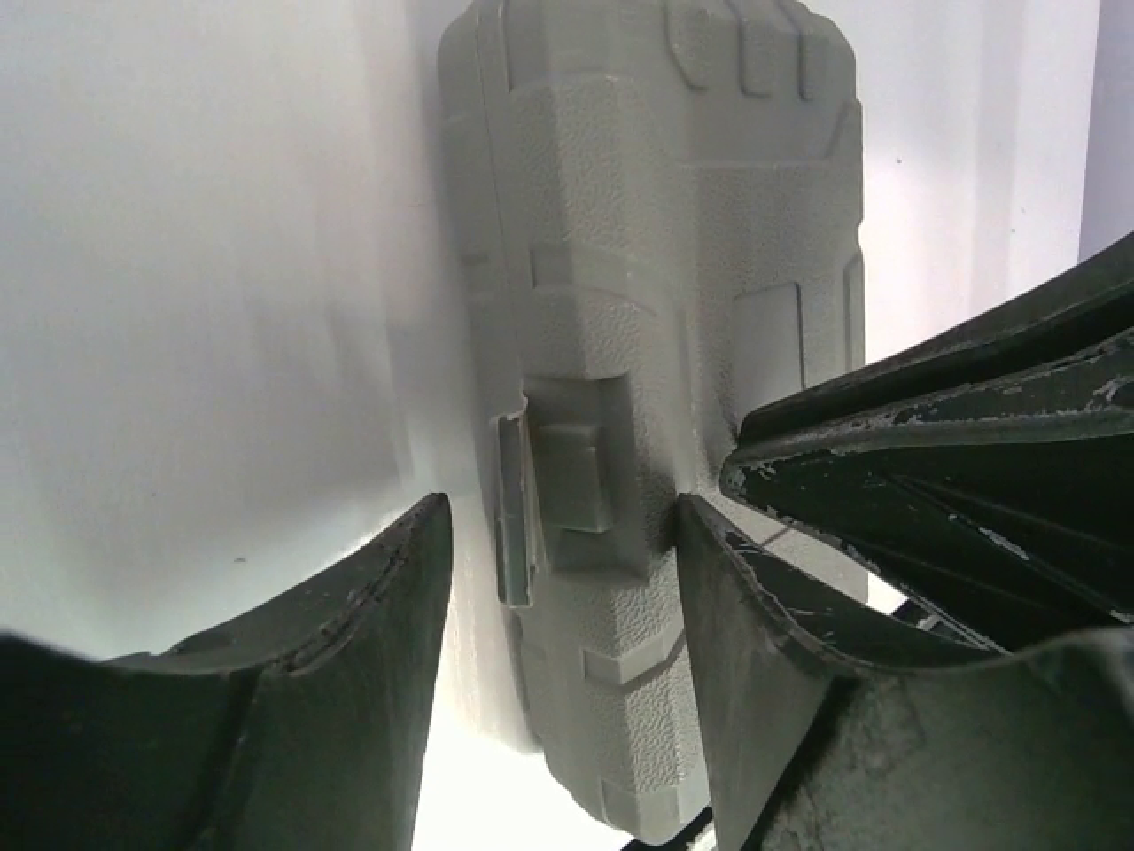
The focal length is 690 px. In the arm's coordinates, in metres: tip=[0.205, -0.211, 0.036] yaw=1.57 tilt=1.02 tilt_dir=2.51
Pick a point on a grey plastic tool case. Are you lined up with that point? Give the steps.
Grey plastic tool case: at (656, 155)
Spot straight below the gripper: (561, 512)
Offset right in the picture: about 0.010 m
Offset up in the picture: about 0.073 m
Picture right, in the arm's axes = (cos(yaw), sin(yaw)) = (cos(1.57), sin(1.57)) = (0.001, 1.000)
Picture up, in the arm's axes = (-sin(yaw), cos(yaw)) = (-1.000, 0.001)
Move = offset right * picture right + offset up * picture up = 0.010 * (0.001, 1.000) + 0.073 * (-1.000, 0.001) = (-0.073, 0.010) m
Goal = tip + move = (0.205, -0.211) + (-0.073, 0.010) = (0.132, -0.201) m
Distance to move = sqrt((-0.073)^2 + 0.010^2) = 0.074 m
Lined up (within 0.02 m)? 0.074 >= 0.02, so no
